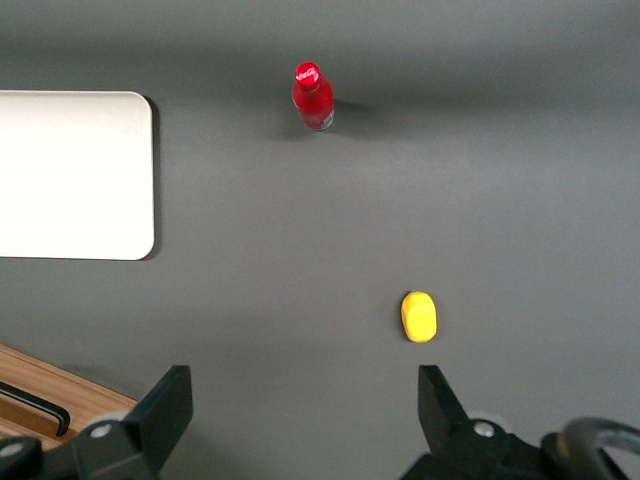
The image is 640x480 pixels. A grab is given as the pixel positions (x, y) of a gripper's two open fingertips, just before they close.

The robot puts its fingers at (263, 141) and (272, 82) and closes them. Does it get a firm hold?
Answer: No

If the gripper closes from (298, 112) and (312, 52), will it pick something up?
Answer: Yes

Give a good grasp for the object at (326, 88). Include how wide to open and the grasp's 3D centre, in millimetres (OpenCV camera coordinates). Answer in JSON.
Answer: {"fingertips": [[292, 108], [326, 60]], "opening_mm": 67, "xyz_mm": [-18, -181, 446]}

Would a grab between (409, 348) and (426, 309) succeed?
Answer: No

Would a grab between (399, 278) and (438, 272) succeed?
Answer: No

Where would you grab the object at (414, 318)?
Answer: [[394, 316], [438, 311]]

